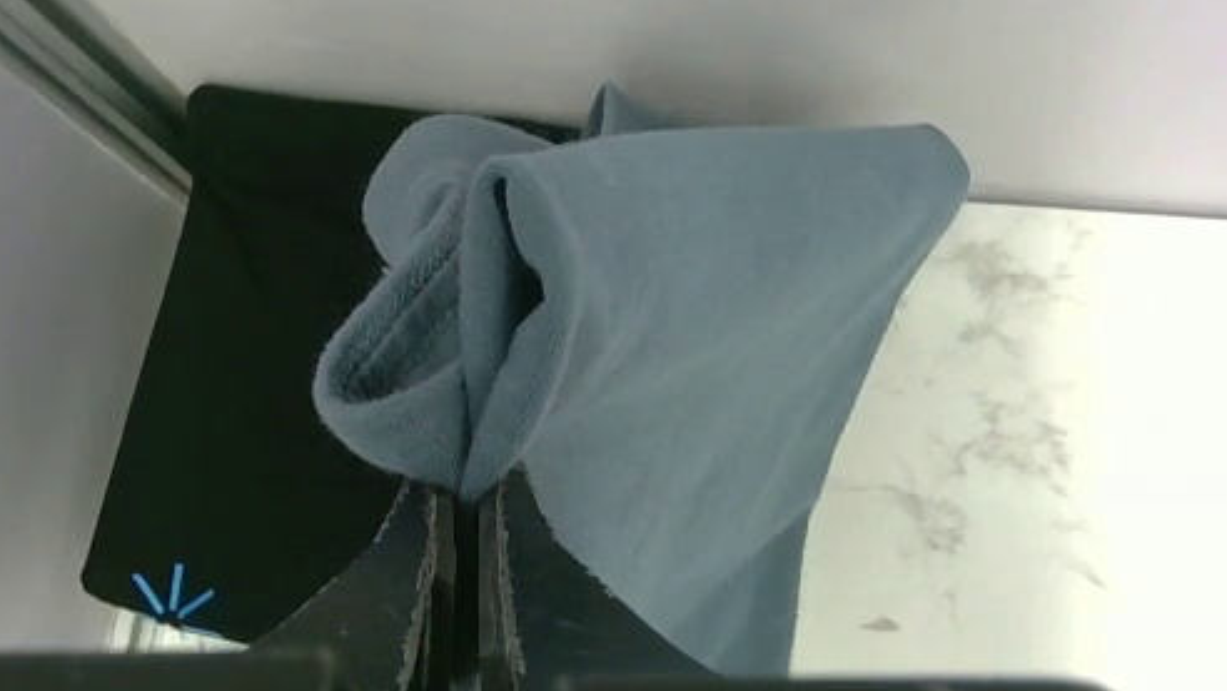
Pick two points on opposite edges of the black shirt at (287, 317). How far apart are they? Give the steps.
True size ≈ 22.5 cm
Edge pixels: (217, 631), (336, 100)
Apparent size = √((336 − 217)² + (631 − 100)²) = 544 px
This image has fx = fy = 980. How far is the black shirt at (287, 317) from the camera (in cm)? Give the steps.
Distance from the camera = focal length × true size / apparent size = 980 × 22.5 / 544 = 40.5 cm
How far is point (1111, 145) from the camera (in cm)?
33.8
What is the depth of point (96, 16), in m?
0.372
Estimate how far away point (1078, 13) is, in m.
0.275
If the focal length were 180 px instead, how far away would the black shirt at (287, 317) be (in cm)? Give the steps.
Distance from the camera = focal length × true size / apparent size = 180 × 22.5 / 544 = 7.4 cm
